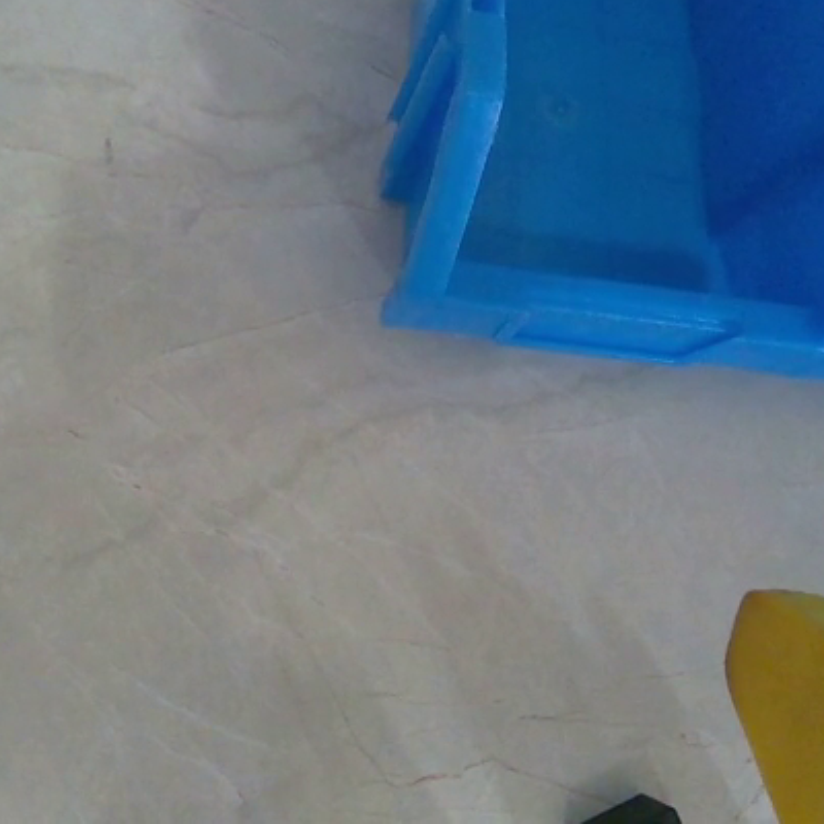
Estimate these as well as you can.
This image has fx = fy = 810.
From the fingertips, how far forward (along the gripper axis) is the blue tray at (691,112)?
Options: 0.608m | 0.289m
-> 0.289m
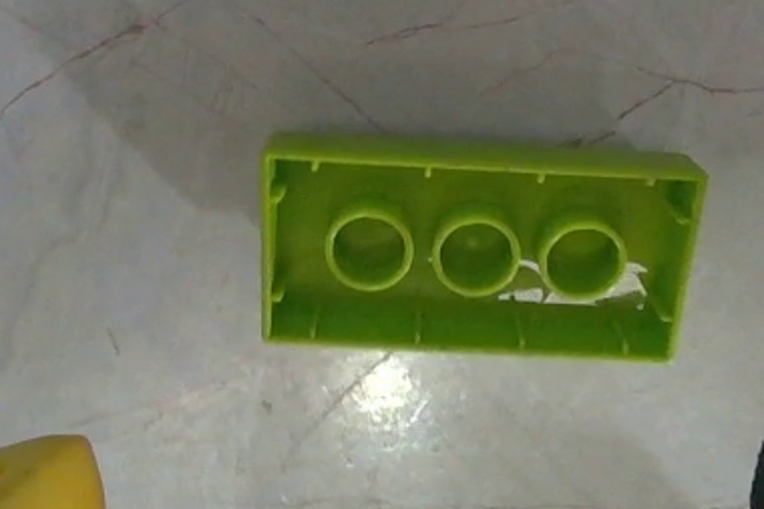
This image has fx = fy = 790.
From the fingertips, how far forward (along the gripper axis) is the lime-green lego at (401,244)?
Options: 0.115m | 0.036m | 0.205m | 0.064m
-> 0.036m
